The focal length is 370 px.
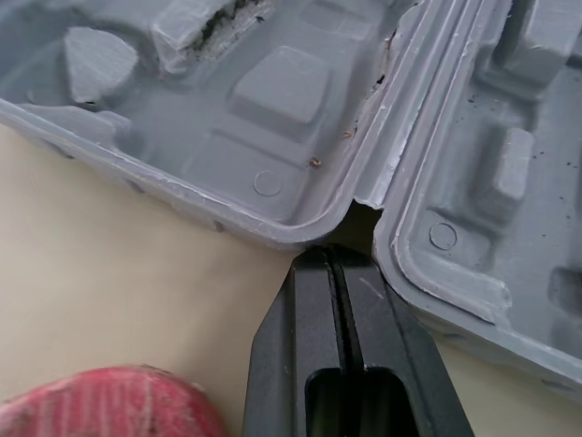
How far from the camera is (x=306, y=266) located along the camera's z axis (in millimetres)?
83

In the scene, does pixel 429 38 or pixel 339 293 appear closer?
pixel 339 293

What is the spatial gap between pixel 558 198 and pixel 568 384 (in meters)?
0.054

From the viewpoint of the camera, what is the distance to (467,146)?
0.361 feet

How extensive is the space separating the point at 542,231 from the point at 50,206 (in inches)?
5.31

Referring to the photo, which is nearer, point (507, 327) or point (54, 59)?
point (507, 327)

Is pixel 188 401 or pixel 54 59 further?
pixel 54 59

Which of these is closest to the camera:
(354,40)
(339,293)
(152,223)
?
(339,293)

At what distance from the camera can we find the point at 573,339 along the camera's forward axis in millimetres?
89

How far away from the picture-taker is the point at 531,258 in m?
0.098

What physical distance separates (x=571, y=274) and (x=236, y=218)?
0.090m

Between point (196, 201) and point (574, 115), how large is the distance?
12.3 cm

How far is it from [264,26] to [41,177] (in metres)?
0.084

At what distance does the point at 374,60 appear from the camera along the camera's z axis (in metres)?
0.120

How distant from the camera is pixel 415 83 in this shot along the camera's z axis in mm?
105

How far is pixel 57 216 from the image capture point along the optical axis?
97 mm

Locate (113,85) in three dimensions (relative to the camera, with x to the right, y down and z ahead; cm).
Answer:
(-5.3, -4.0, 11.0)

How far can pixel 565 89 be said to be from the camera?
12.3cm

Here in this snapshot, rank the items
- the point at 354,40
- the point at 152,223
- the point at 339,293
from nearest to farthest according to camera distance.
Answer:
the point at 339,293, the point at 152,223, the point at 354,40

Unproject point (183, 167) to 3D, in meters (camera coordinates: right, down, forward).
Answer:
(-0.030, -0.014, 0.104)

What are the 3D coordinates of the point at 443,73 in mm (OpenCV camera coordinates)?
(45, -43, 107)

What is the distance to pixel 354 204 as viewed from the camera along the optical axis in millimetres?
95

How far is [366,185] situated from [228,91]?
0.182ft
